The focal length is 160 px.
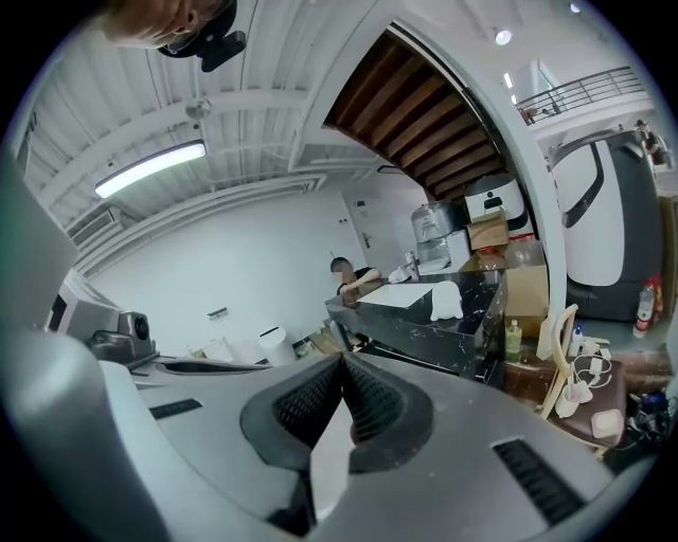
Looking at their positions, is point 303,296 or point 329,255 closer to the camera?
point 303,296

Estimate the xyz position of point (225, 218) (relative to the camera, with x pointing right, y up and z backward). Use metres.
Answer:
(-1.844, 0.853, -2.122)

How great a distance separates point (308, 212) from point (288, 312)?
1770mm

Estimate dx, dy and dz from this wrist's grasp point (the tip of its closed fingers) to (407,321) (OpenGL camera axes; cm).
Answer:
(22.6, -11.2, -40.4)

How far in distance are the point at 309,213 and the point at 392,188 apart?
2350mm

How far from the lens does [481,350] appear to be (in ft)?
1.115

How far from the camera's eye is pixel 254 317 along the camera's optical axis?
2.212 meters

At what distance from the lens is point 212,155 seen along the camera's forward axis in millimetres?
1277

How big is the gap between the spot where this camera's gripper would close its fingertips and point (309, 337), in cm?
267.9

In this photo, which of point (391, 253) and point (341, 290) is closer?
point (341, 290)

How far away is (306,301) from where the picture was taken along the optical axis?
8.535 feet

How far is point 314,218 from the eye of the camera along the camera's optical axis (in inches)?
109.22

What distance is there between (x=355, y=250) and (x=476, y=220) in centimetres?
216.5

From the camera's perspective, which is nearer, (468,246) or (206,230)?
(468,246)

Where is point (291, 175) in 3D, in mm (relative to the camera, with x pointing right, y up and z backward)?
(-855, 1649, -2398)

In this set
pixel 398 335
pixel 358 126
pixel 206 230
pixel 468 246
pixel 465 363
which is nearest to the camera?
pixel 465 363

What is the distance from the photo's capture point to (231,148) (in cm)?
133.3

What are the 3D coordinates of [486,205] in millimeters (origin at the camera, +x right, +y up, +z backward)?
(1273, 592, -1072)

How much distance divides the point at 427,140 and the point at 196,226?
3.497 meters

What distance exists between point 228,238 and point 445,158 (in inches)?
131.03

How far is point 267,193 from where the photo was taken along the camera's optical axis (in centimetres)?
230.1

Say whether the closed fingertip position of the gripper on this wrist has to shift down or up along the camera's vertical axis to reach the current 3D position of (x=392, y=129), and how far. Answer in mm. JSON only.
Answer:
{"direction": "up", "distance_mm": 1762}

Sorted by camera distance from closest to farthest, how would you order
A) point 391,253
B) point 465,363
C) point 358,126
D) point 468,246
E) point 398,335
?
point 465,363 → point 398,335 → point 468,246 → point 358,126 → point 391,253

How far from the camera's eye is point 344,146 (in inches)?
89.31

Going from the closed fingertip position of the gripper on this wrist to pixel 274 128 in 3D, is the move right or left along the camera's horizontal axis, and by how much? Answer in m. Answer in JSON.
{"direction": "left", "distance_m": 0.804}

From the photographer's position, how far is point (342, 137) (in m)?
1.797

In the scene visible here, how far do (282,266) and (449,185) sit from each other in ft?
9.844
